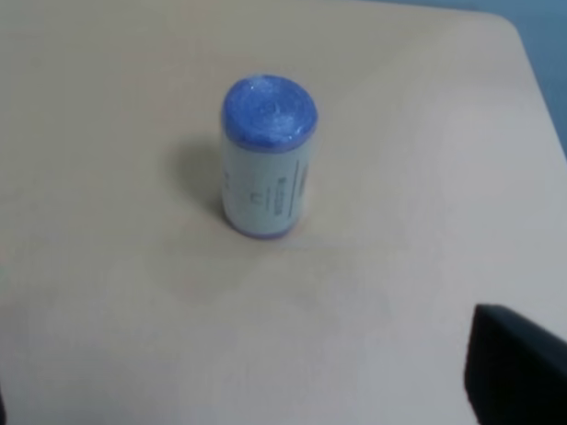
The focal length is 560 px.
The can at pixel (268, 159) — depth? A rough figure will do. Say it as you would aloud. thirty-five centimetres
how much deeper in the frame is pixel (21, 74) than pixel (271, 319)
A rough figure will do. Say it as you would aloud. twelve centimetres
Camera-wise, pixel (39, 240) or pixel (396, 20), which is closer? pixel (39, 240)
